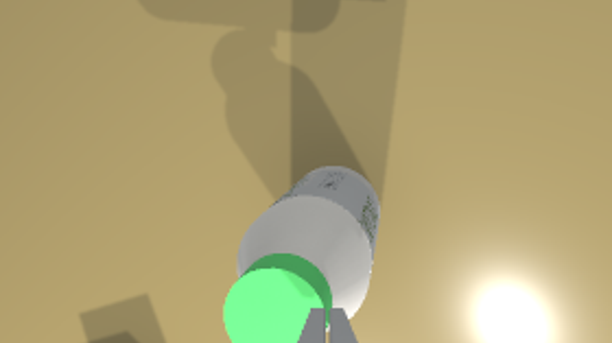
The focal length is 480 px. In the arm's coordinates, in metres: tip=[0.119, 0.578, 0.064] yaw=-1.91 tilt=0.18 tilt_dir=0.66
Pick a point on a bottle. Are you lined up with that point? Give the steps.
Bottle: at (302, 261)
Going straight down, the gripper lands at: (343, 274)
Error right in the image ≈ -0.010 m
Error up in the image ≈ 0.008 m
Image right, in the arm's axes = (cos(yaw), sin(yaw)) = (cos(-1.91), sin(-1.91)) = (-0.333, -0.943)
Image up, in the arm's axes = (-sin(yaw), cos(yaw)) = (0.943, -0.333)
Move = error right · image right + error up · image up = -0.010 · (-0.333, -0.943) + 0.008 · (0.943, -0.333) = (0.011, 0.007) m
Goal = tip + move = (0.119, 0.578) + (0.011, 0.007) = (0.130, 0.585) m
Length of the move = √(0.011² + 0.007²) = 0.013 m
Lined up (within 0.02 m)? 0.013 < 0.02, so yes
